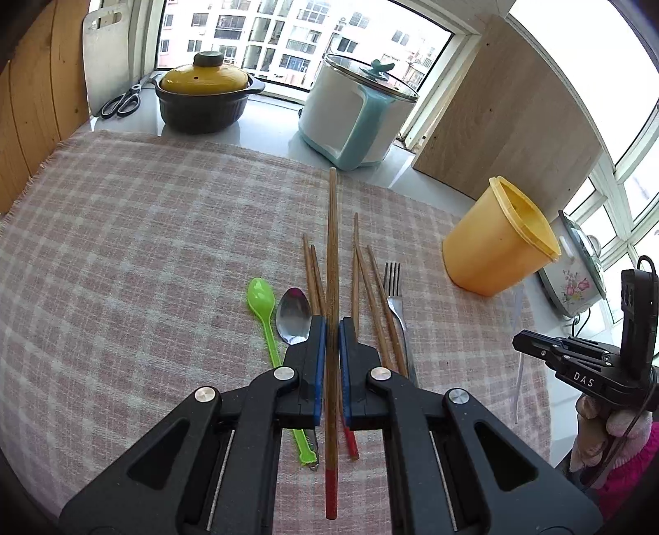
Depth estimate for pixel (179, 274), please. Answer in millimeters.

206 mm.

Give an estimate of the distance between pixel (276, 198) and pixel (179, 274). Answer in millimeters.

150 mm.

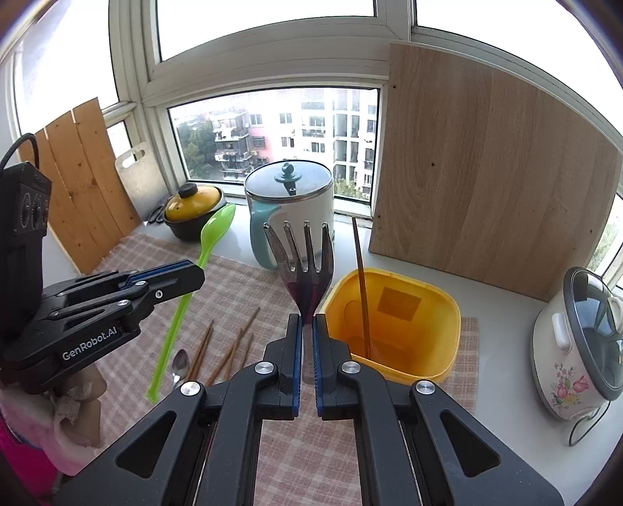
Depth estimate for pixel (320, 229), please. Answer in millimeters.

440 mm.

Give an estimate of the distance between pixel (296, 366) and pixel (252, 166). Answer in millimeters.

646 mm.

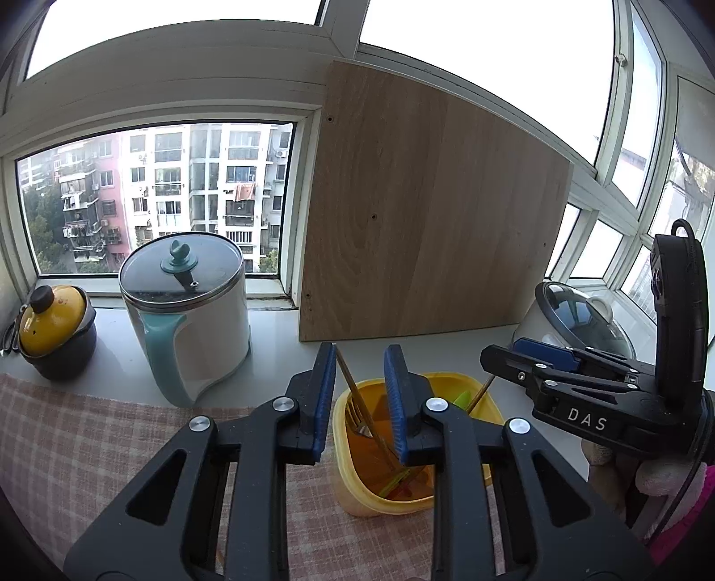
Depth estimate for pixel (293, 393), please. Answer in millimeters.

88 mm.

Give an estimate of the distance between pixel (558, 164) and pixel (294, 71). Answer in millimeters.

520 mm.

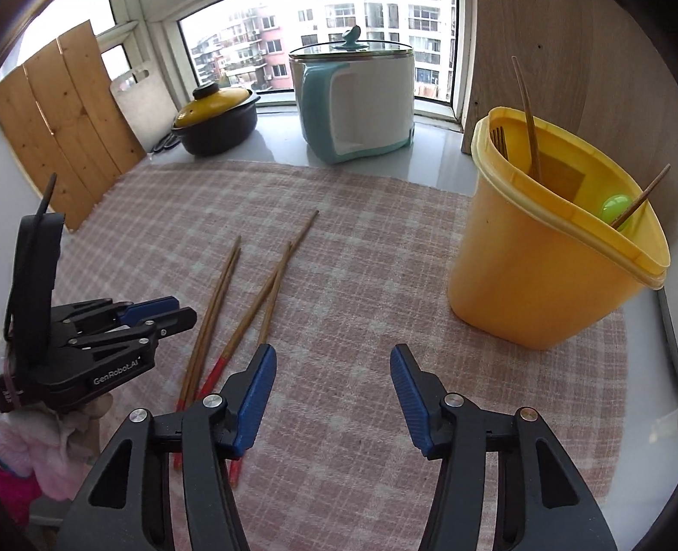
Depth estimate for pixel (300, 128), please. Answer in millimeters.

412 mm.

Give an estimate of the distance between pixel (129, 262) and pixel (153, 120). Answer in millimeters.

446 mm.

